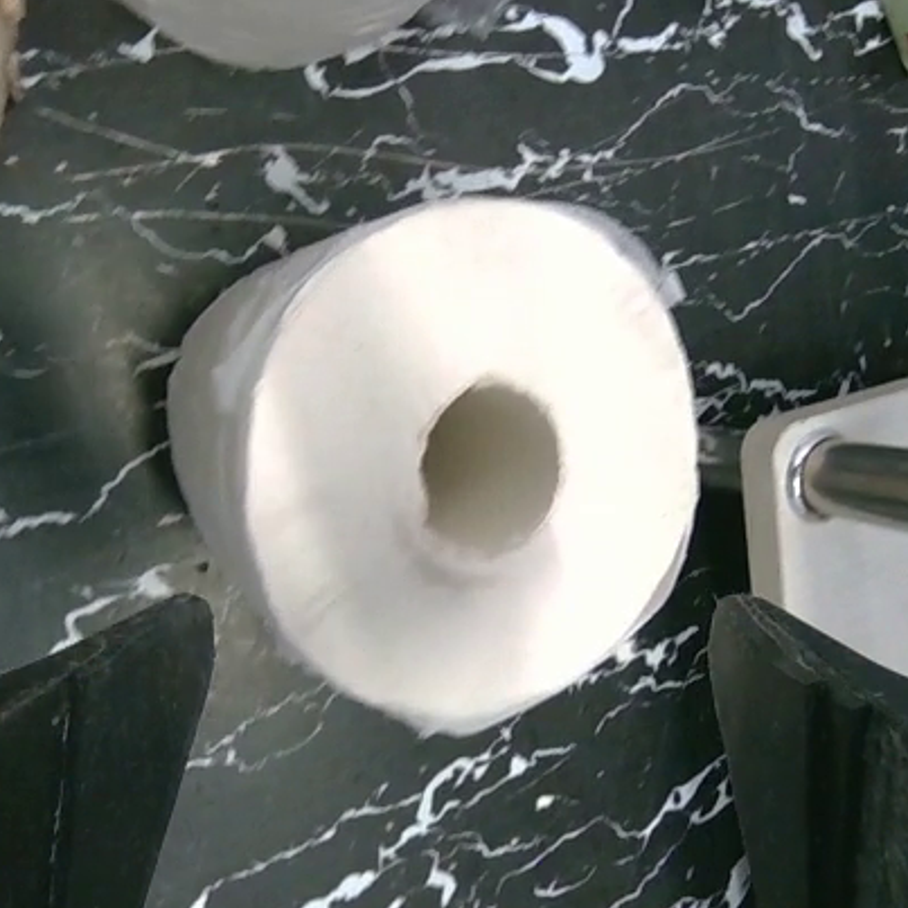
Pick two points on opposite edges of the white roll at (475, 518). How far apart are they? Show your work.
Physical span ≈ 10.8 cm
Opposite edges: (359, 228), (547, 696)
Apparent span = √((547 − 359)² + (696 − 228)²) = 504 px
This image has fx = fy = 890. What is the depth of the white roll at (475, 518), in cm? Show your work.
Distance from the camera = focal length × physical span / apparent span = 890 × 10.8 / 504 = 19.1 cm
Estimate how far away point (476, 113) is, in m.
0.28
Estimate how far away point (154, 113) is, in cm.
23.7
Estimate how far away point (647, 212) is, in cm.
31.6
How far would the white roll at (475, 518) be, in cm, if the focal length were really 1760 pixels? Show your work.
Distance from the camera = focal length × physical span / apparent span = 1760 × 10.8 / 504 = 37.7 cm
